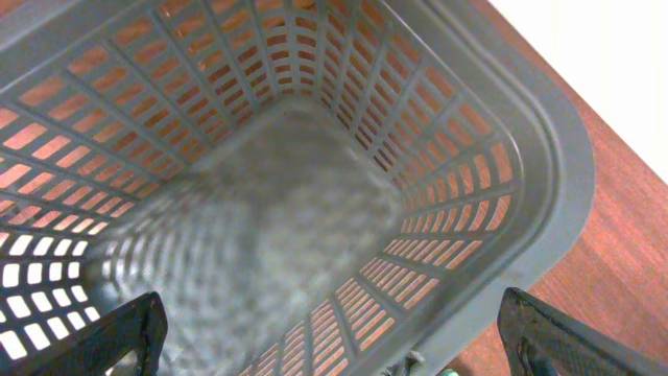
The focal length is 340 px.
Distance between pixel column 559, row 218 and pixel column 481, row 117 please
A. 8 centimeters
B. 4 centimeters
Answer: A
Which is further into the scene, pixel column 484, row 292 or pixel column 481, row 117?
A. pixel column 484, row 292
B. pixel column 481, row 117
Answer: B
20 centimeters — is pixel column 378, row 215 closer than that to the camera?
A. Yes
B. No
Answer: B
